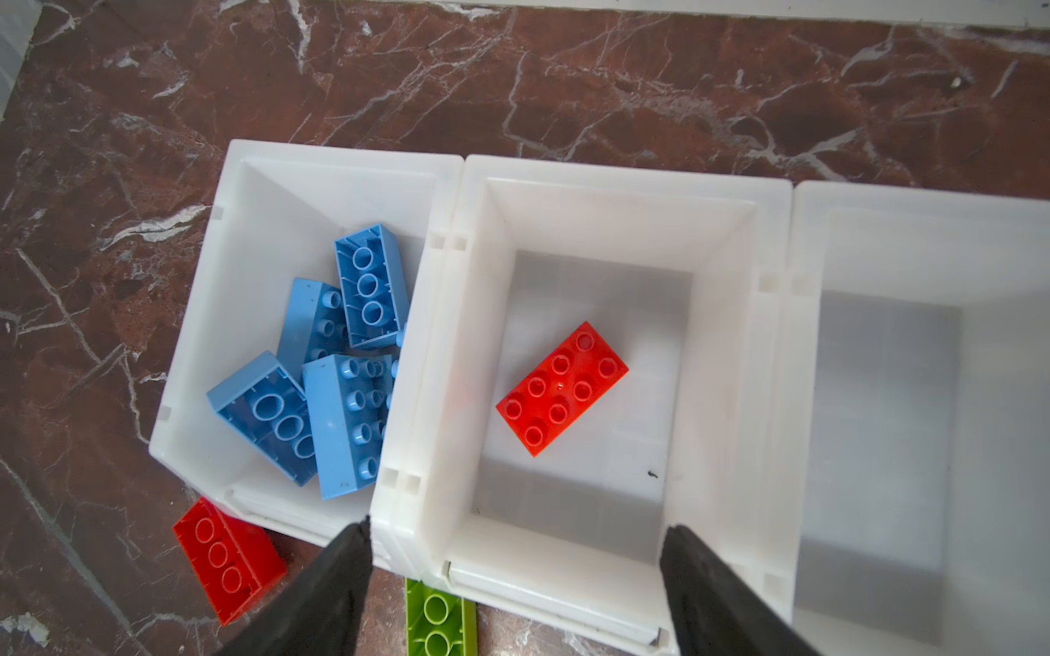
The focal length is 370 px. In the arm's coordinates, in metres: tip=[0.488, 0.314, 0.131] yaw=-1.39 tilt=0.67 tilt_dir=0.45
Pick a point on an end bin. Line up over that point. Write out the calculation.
End bin: pixel (886, 238)
Where the gripper would land: (550, 466)
Error right in the picture: about 0.127 m
Error up in the picture: about 0.084 m
Picture right, in the arm's axes = (cos(yaw), sin(yaw)) = (cos(-1.39), sin(-1.39)) = (0.180, -0.984)
Picture up, in the arm's axes = (-sin(yaw), cos(yaw)) = (0.984, 0.180)
Move = error right * picture right + error up * picture up = 0.127 * (0.180, -0.984) + 0.084 * (0.984, 0.180) = (0.106, -0.110) m
Goal = tip + move = (0.488, 0.314) + (0.106, -0.110) = (0.594, 0.204) m
Distance to move = sqrt(0.106^2 + (-0.110)^2) = 0.153 m
Lined up before moving (within 0.02 m)? 0.153 >= 0.02, so no
